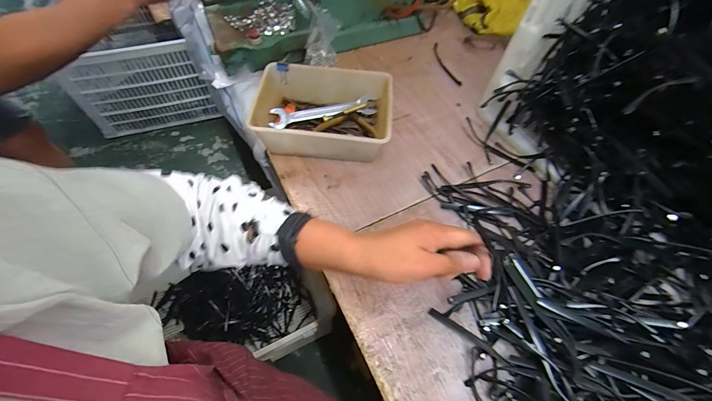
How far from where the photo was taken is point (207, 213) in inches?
12.04

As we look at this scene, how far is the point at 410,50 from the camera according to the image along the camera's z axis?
66.1cm

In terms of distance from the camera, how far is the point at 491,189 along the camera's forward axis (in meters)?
0.480

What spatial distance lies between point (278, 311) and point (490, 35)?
3.239 feet

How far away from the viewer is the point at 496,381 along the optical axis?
1.099 feet

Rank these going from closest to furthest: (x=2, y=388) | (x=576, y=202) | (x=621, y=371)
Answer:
1. (x=2, y=388)
2. (x=621, y=371)
3. (x=576, y=202)

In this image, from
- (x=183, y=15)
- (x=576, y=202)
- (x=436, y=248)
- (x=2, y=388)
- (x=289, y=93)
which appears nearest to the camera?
(x=2, y=388)

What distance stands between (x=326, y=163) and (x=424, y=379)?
0.319 metres

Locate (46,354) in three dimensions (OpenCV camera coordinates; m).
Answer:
(-0.163, 0.081, 0.167)

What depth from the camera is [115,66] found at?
3.935ft

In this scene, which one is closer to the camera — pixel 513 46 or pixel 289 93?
pixel 513 46

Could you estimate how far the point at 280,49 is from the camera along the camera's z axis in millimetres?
560

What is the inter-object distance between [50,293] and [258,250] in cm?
16.1

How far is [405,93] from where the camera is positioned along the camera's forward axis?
23.48 inches

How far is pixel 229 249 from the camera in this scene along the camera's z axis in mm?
304

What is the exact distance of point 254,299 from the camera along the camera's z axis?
1.027m

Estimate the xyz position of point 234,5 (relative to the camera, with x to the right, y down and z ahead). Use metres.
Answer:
(-0.228, -0.366, 0.597)

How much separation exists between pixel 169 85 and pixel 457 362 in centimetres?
148.7

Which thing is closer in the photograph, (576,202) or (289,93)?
(576,202)

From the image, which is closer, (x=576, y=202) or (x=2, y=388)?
(x=2, y=388)

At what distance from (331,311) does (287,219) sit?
0.537 metres

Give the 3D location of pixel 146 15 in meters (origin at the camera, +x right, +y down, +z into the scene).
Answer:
(-0.927, -0.821, 1.407)

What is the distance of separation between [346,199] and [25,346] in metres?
0.348
